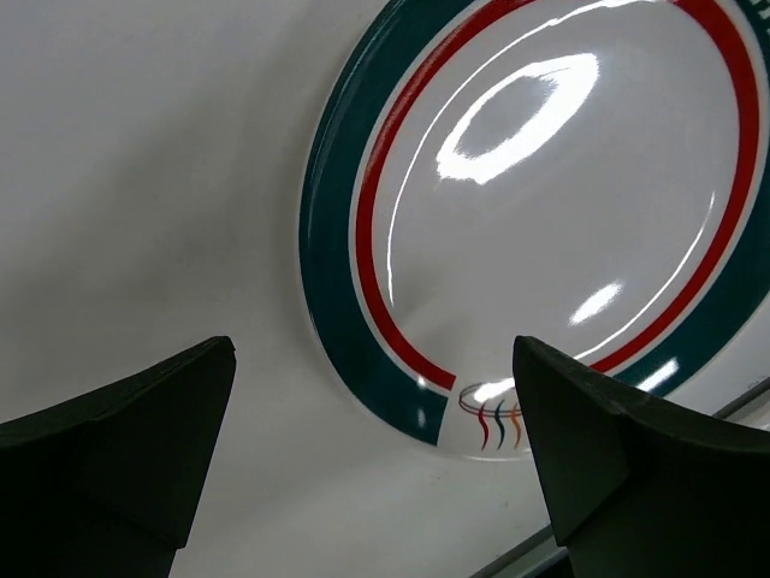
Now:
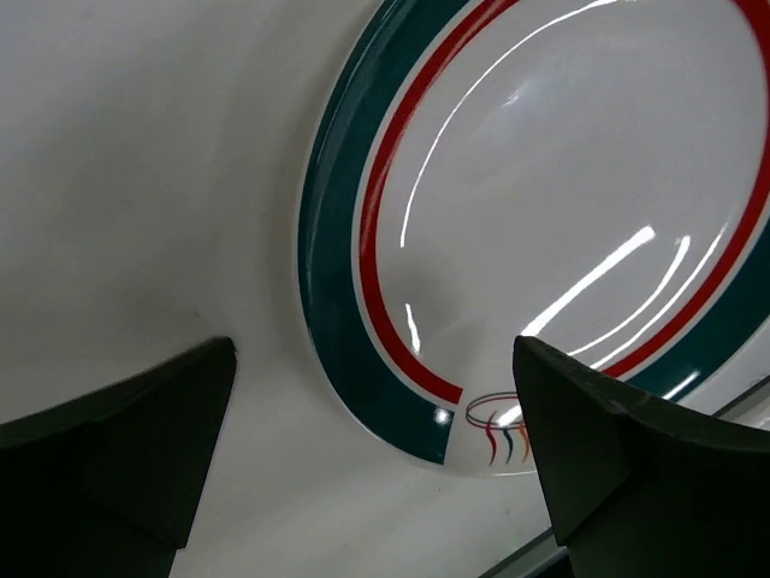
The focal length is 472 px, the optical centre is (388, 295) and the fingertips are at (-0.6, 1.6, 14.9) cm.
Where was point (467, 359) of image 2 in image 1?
[460, 349]
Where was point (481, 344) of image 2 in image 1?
[473, 337]
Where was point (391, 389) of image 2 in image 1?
[392, 377]
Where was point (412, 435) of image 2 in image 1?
[408, 419]
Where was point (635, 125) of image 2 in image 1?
[619, 138]
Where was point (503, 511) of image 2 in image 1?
[501, 503]
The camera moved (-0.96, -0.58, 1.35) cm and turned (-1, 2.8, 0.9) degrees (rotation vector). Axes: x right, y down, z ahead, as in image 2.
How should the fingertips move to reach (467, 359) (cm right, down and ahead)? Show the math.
In image 1: (460, 349)
Lens distortion: small
With the camera's turn undone = (460, 349) rotated by (1, -2.8, -0.9) degrees = (437, 339)
Disparity in x = 437 - 467 = -30 px
Pixels from centre = 437 - 388 = 49 px
Depth = (focal length * move right - pixels from centre * move ahead) / disparity = (472 * (-0.96) - 49 * 1.35) / (-30) = (-453.12 - 66.15) / (-30) = -519.27 / (-30) = 17.3 cm
Right of the camera = (x - centre x) * depth / focal length = (467 - 388) * 17.3 / 472 = 2.9 cm
Down from the camera = (y - centre y) * depth / focal length = (359 - 295) * 17.3 / 472 = 2.3 cm
From the fingertips = (right, down, depth) - fingertips = (2.9, 2.3, 17.3) - (-0.6, 1.6, 14.9) = (3.5, 0.7, 2.4) cm
Between the fingers? no
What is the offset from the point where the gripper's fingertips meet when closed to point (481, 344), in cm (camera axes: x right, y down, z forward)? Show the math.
In image 1: (473, 337)
Lens distortion: small
With the camera's turn undone = (473, 337) rotated by (1, -2.8, -0.9) degrees = (450, 327)
Disparity in x = 450 - 481 = -31 px
Pixels from centre = 450 - 388 = 62 px
Depth = (focal length * move right - pixels from centre * move ahead) / disparity = (472 * (-0.96) - 62 * 1.35) / (-31) = (-453.12 - 83.7) / (-31) = -536.82 / (-31) = 17.3 cm
Right of the camera = (x - centre x) * depth / focal length = (481 - 388) * 17.3 / 472 = 3.4 cm
Down from the camera = (y - centre y) * depth / focal length = (344 - 295) * 17.3 / 472 = 1.8 cm
From the fingertips = (right, down, depth) - fingertips = (3.4, 1.8, 17.3) - (-0.6, 1.6, 14.9) = (4.0, 0.2, 2.4) cm
Between the fingers? no
